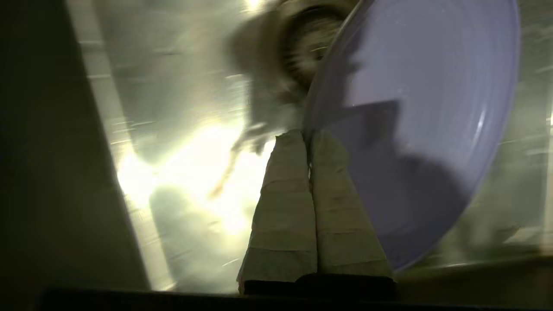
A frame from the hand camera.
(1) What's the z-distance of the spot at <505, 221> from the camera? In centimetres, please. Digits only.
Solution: 35.0
